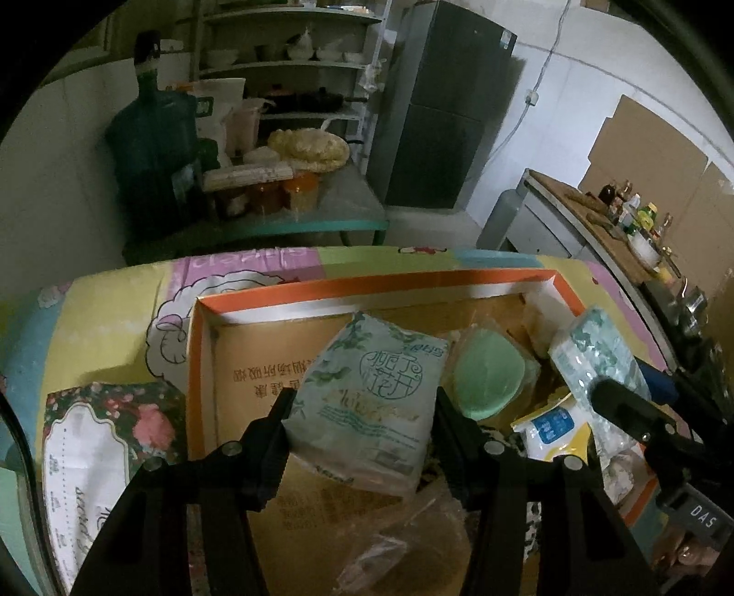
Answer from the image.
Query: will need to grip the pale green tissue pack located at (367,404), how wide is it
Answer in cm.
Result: I'd put it at 5.2 cm.
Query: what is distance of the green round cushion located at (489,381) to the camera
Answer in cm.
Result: 13.6 cm.
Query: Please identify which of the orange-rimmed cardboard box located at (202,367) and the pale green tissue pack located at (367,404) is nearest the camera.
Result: The pale green tissue pack is nearer the lens.
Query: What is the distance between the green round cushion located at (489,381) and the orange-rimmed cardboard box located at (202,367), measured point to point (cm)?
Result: That's roughly 15.1 cm.
